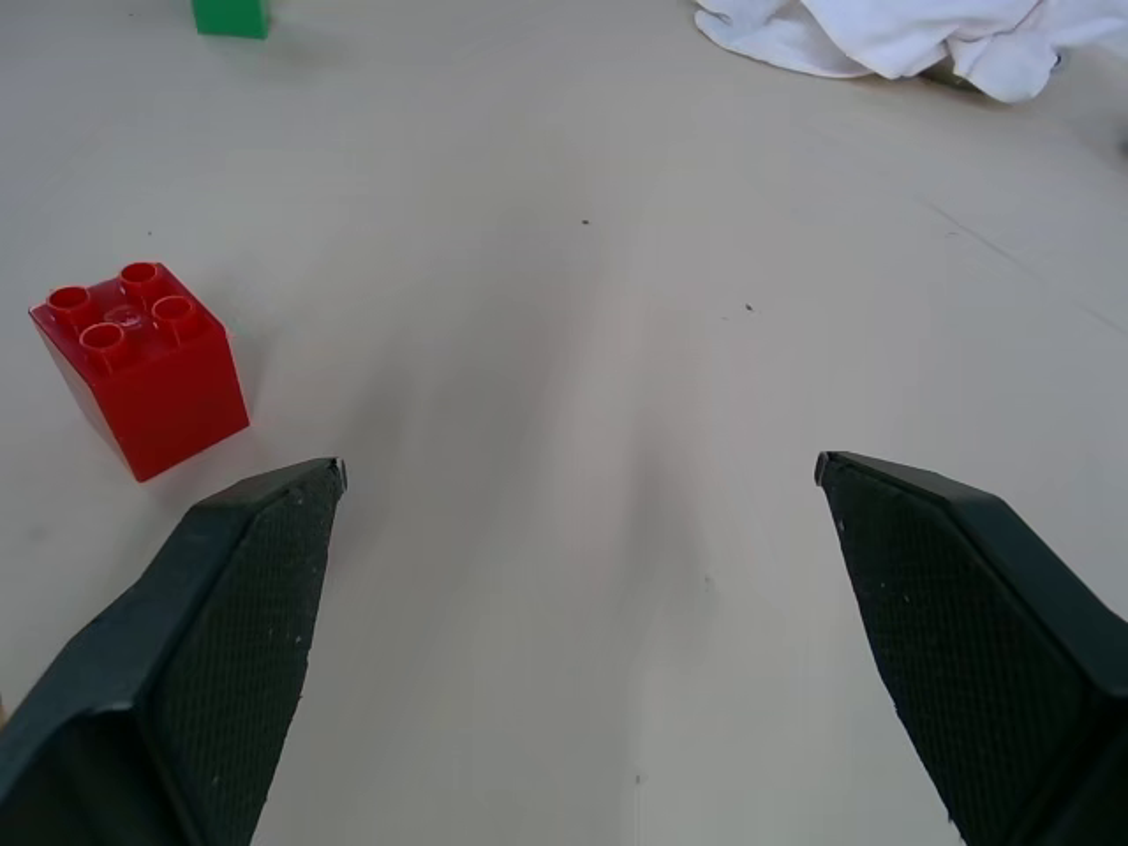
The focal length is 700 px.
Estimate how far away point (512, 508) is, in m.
0.180
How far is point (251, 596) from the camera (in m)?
0.070
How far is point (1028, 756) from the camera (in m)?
0.062
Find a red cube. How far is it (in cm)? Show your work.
Position in the image: (143, 356)
Opposite edges: (105, 283), (198, 451)
Span in pixels = sqrt((198 - 105)^2 + (451 - 283)^2) = 192 px
Real span: about 4.5 cm
Depth = focal length * real span / span in pixels = 700 * 4.5 / 192 = 16.4 cm
